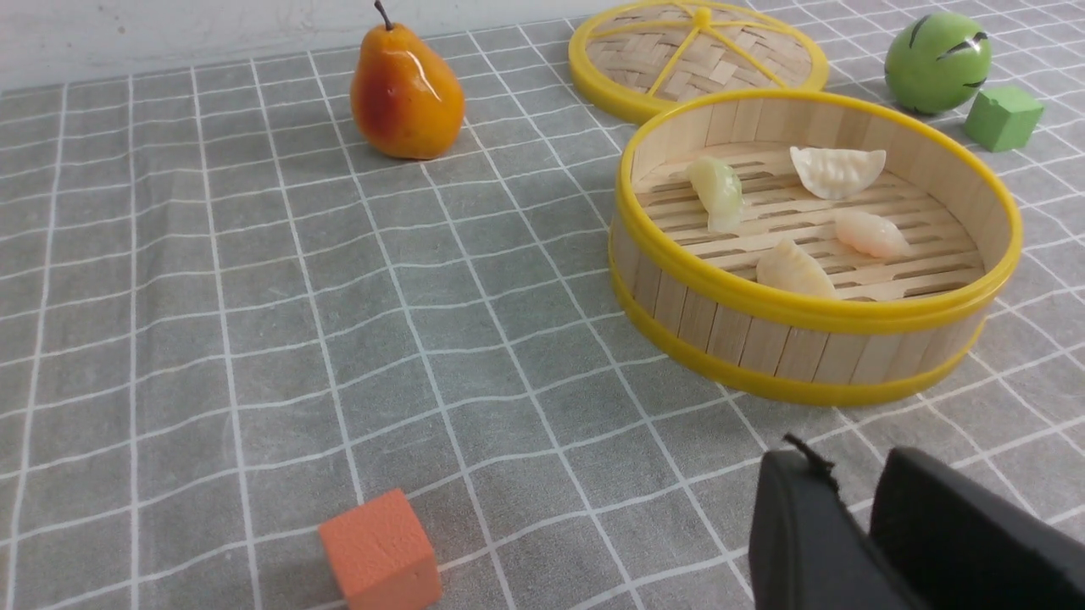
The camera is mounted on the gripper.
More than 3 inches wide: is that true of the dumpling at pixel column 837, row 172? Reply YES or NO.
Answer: NO
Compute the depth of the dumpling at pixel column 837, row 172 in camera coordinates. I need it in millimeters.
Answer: 475 millimeters.
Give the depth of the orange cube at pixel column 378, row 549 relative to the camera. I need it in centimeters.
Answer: Roughly 29.3 centimeters.
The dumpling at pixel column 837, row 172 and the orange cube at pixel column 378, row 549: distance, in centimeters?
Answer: approx 35.3 centimeters
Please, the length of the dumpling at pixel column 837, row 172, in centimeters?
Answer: It comes to about 4.9 centimeters.
